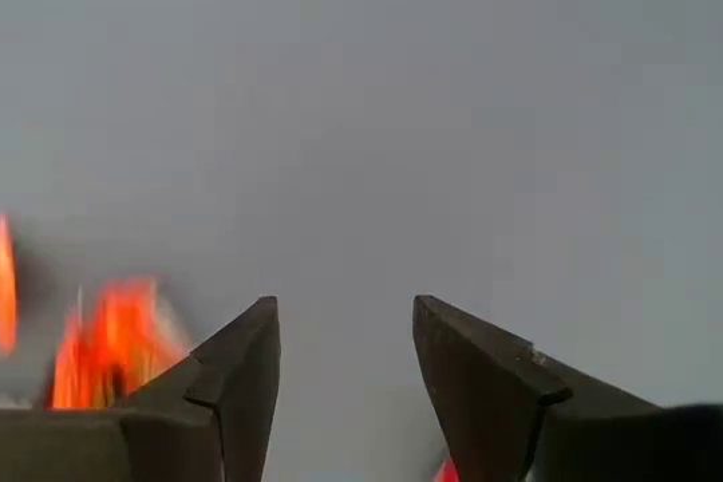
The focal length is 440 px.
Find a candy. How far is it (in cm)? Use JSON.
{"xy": [106, 347], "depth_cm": 15.6}
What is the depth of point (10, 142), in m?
0.157
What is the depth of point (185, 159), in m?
0.161
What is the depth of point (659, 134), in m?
0.169
